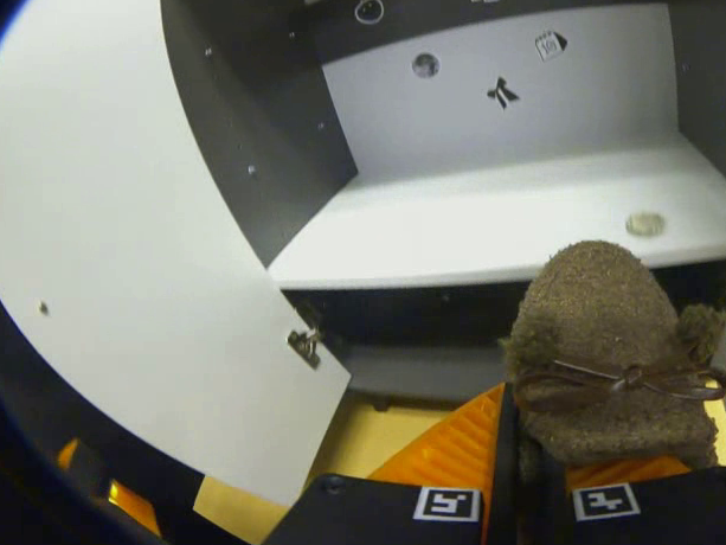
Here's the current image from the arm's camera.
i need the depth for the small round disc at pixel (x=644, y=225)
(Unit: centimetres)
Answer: 24.4 centimetres
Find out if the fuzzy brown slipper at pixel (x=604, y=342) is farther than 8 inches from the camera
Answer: Nope
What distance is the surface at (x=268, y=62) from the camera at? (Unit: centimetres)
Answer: 41.4 centimetres
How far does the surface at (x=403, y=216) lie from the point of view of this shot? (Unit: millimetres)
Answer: 429 millimetres
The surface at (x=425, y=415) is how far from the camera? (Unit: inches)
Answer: 21.1 inches
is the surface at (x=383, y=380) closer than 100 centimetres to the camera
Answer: Yep
